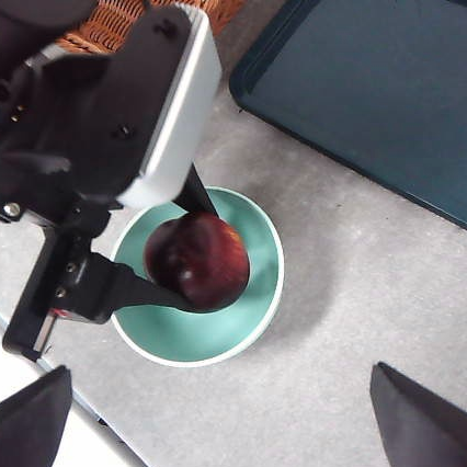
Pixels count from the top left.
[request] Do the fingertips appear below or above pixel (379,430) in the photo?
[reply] above
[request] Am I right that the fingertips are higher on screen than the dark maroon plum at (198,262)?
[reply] no
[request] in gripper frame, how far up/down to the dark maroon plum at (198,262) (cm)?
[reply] 2.1 centimeters down
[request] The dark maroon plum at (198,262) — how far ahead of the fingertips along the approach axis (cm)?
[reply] approximately 13.5 centimeters
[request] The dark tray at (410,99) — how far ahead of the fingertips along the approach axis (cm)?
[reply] approximately 27.5 centimeters
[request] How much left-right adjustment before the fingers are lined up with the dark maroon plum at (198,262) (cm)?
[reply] 1.2 centimeters to the left
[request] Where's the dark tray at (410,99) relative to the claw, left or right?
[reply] right
